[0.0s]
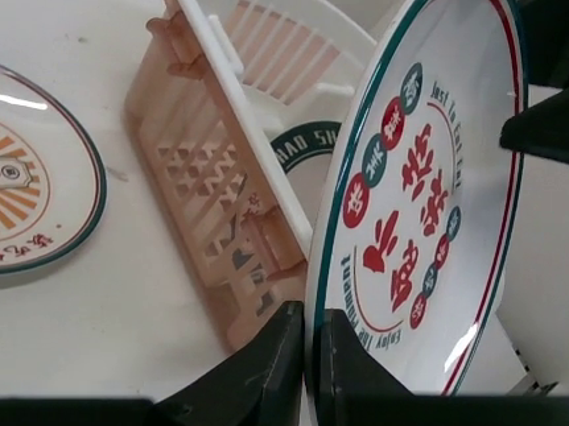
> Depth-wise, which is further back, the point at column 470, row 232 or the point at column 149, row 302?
the point at column 149, row 302
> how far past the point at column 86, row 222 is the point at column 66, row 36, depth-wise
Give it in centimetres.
approximately 13.2 cm
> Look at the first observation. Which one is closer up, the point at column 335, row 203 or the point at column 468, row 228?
the point at column 335, row 203
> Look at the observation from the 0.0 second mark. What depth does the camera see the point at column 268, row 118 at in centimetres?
approximately 63.3 cm
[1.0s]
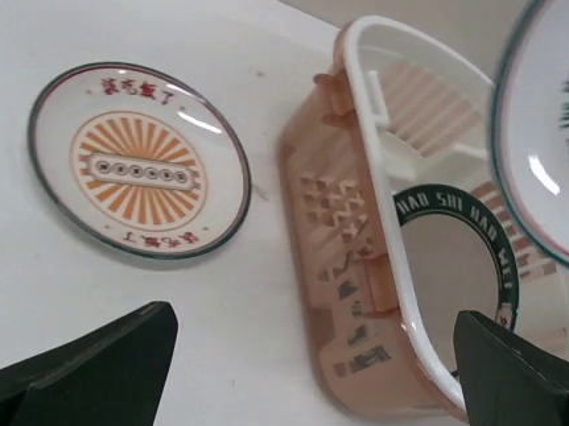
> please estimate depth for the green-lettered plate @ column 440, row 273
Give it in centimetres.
approximately 45.0 cm
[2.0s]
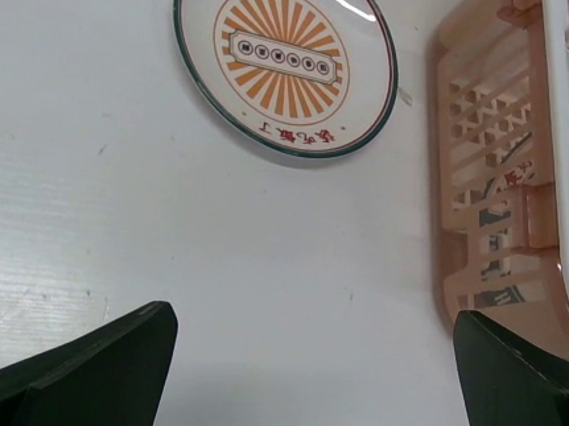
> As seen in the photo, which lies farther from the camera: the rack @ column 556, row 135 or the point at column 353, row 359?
the point at column 353, row 359
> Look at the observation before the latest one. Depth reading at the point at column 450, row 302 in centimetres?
approximately 43.4 cm
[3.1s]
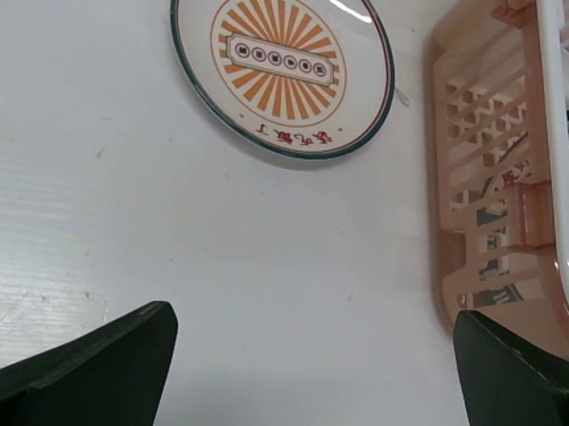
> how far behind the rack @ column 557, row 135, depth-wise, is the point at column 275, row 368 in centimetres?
approximately 5.2 cm
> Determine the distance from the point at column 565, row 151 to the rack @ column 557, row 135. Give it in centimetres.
approximately 1.2 cm
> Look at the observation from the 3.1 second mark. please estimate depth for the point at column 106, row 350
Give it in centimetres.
approximately 10.9 cm
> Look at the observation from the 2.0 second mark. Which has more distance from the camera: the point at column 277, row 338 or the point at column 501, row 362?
the point at column 277, row 338
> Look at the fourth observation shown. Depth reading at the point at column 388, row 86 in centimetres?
approximately 46.8 cm
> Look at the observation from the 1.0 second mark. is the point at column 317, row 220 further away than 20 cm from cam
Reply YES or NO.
YES
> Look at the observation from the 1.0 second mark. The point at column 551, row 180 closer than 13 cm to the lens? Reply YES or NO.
NO
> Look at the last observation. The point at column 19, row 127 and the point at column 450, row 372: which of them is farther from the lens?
the point at column 450, row 372
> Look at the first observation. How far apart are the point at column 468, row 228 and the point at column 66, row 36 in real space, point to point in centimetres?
approximately 46.5 cm
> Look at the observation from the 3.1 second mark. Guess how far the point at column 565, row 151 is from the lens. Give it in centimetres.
approximately 32.5 cm
